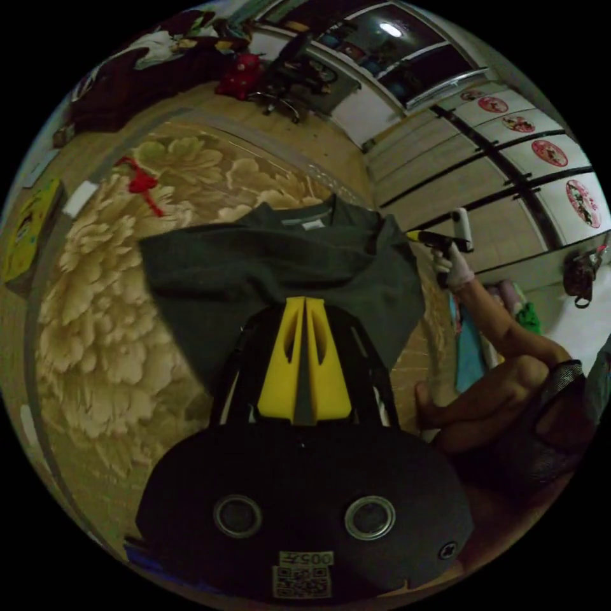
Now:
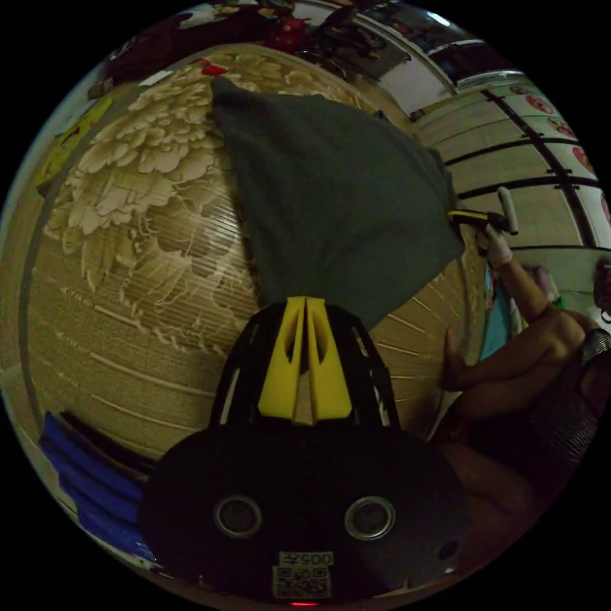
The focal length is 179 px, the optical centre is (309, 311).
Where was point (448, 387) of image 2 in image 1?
[426, 427]
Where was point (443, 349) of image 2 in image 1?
[414, 403]
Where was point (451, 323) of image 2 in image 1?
[419, 379]
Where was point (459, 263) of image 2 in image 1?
[422, 321]
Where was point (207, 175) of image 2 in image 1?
[175, 379]
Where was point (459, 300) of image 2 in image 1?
[425, 354]
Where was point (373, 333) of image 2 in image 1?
hidden
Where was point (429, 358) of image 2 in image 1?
[401, 422]
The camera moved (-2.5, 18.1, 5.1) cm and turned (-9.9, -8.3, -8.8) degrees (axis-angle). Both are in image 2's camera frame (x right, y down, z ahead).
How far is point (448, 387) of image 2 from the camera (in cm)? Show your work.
In image 1: (426, 427)
Lens distortion: too large to triangulate
Estimated depth ≈ 49.4 cm
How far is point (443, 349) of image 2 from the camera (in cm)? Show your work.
In image 1: (414, 403)
Lens distortion: too large to triangulate
Estimated depth ≈ 46.1 cm
